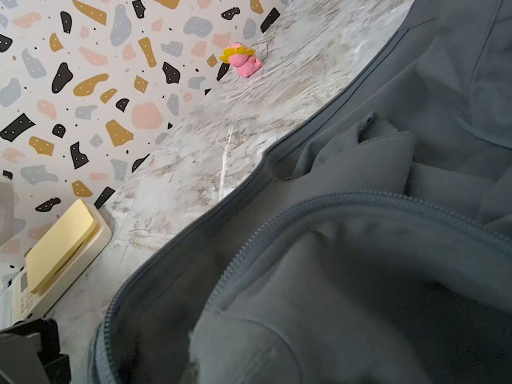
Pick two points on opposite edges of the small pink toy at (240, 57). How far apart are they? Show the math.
True size ≈ 6.2 cm
Edge pixels: (227, 47), (257, 70)
Size in the image = √((257 - 227)² + (70 - 47)²) = 38 px
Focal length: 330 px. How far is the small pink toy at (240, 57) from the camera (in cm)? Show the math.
Distance = focal length · true size / size in the image = 330 · 6.2 / 38 = 53.8 cm
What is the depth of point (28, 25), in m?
0.522
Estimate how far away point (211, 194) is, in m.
0.397
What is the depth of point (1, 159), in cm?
55.4
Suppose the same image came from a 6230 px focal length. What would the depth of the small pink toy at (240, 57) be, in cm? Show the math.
Distance = focal length · true size / size in the image = 6230 · 6.2 / 38 = 1016.5 cm
